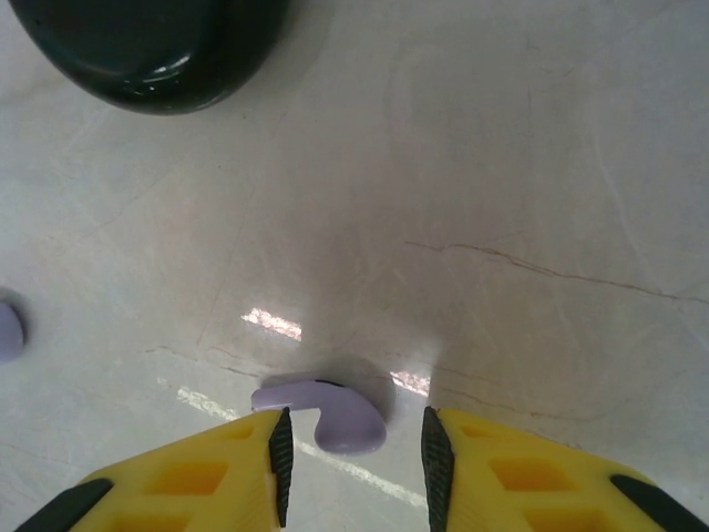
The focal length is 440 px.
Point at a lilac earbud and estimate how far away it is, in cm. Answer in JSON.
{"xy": [350, 427], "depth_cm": 9.3}
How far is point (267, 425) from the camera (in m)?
0.081
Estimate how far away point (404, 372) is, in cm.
9.5
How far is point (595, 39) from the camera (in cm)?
6.6
